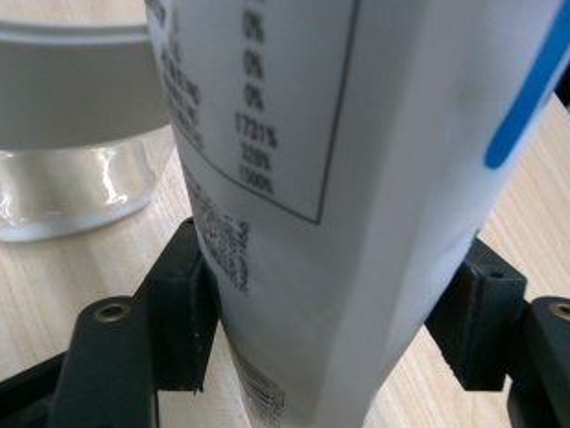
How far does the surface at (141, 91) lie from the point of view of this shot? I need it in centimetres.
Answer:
8.9 centimetres
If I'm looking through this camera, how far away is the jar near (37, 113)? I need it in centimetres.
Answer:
8.1 centimetres
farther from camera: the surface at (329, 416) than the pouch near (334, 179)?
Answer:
yes
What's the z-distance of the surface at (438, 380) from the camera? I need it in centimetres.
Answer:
20.4 centimetres
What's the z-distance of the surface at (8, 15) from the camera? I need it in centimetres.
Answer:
17.5 centimetres
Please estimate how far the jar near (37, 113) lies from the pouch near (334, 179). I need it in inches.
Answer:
2.7 inches
